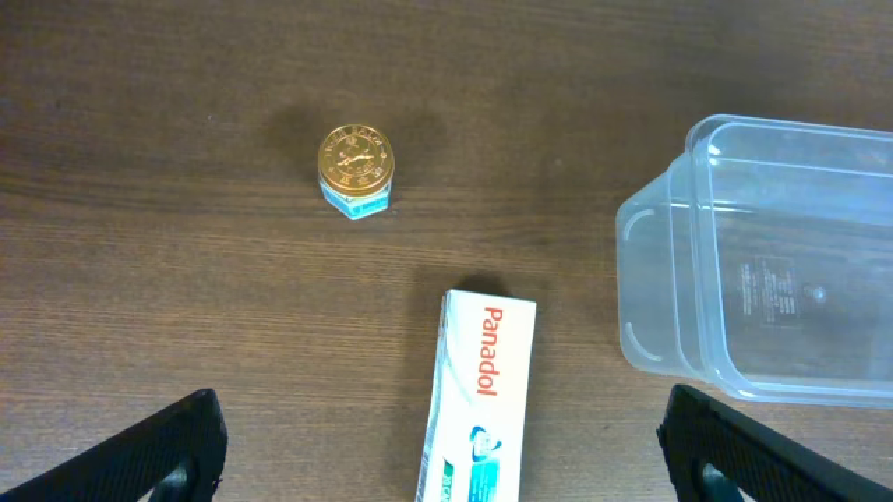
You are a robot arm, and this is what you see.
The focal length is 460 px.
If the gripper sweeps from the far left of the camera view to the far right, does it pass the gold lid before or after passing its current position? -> before
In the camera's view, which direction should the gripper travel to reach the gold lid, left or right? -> left
